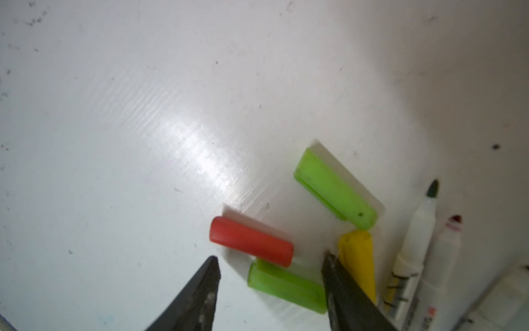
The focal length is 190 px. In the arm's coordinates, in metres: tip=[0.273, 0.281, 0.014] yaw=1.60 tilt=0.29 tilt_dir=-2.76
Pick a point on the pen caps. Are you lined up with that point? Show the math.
Pen caps: pixel (251, 243)
Spot straight below the gripper: (269, 266)
Offset right in the picture ≈ -0.008 m
Offset up in the picture ≈ 0.014 m
Picture right, in the arm's axes = (cos(yaw), sin(yaw)) = (cos(1.60), sin(1.60)) = (-0.029, 1.000)
Picture up, in the arm's axes = (-sin(yaw), cos(yaw)) = (-1.000, -0.029)
Move = offset right × picture right + offset up × picture up = -0.008 × (-0.029, 1.000) + 0.014 × (-1.000, -0.029) = (-0.014, -0.008) m
New position = tip + move = (0.273, 0.281) + (-0.014, -0.008) = (0.259, 0.273) m
Length of the move = √((-0.014)² + (-0.008)²) = 0.016 m
Lined up (within 0.02 m)? 0.016 < 0.02, so yes
